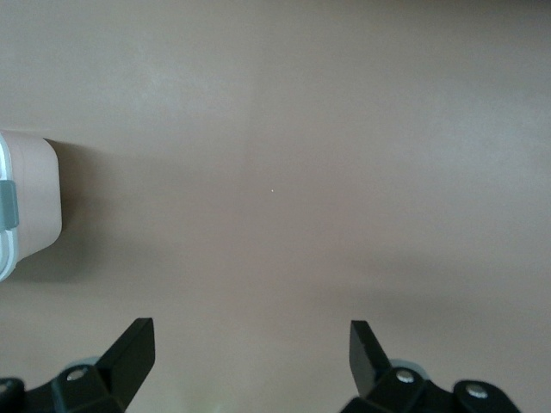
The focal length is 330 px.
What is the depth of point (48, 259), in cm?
60.0
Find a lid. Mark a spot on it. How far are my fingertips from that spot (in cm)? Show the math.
Where the fingertips would meet: at (255, 329), depth ~ 16.4 cm
Lid: at (9, 195), depth ~ 41.7 cm
Forward = object depth - fingertip depth = 41.7 - 16.4 = 25.3 cm
Right of the fingertips ~ -32.9 cm
Down from the fingertips ~ -7.5 cm
Distance = sqrt(forward**2 + right**2 + down**2) = sqrt(25.3**2 + (-32.9)**2 + (-7.5)**2) = 42.2 cm
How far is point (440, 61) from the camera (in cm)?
52.0
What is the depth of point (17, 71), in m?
0.550
